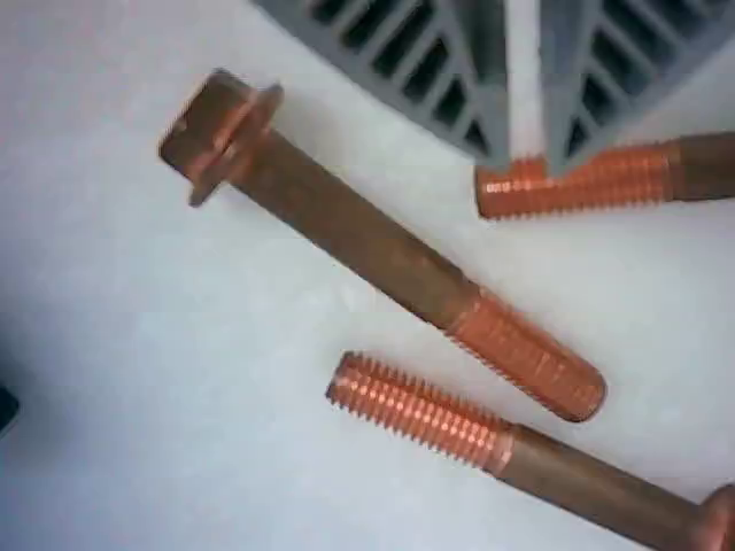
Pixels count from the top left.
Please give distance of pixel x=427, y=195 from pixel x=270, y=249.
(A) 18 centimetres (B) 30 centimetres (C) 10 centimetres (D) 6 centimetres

D

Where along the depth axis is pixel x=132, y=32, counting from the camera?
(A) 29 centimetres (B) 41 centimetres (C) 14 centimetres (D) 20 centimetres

D

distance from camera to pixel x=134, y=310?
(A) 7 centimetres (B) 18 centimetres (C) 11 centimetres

B

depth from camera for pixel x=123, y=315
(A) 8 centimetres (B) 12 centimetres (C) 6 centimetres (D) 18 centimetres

D

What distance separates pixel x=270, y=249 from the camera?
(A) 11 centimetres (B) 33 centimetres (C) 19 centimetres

C

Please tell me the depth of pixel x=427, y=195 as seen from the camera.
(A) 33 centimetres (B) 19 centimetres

B

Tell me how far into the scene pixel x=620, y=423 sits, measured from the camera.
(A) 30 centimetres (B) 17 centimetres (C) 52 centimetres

B

